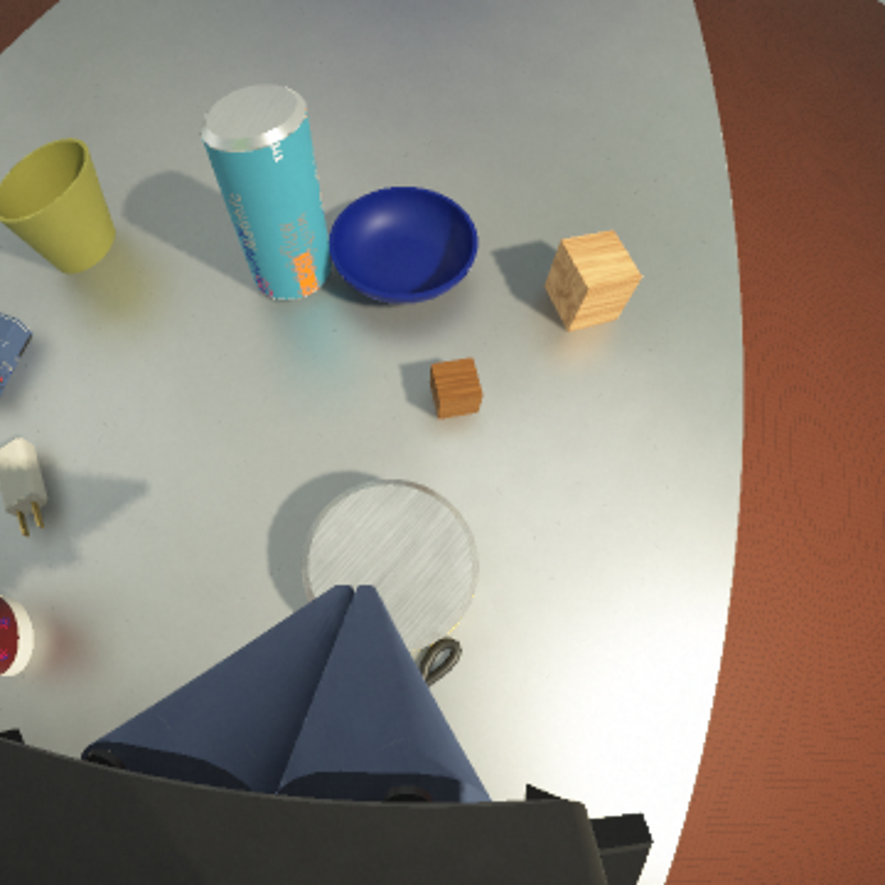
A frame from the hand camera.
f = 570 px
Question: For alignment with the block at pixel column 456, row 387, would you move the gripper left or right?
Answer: Right

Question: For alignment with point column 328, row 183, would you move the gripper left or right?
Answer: Left

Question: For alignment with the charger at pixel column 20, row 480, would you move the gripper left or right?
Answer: Left

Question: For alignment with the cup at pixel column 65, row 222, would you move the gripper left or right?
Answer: Left

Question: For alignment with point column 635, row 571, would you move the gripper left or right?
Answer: Right

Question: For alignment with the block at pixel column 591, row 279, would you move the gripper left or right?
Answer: Right

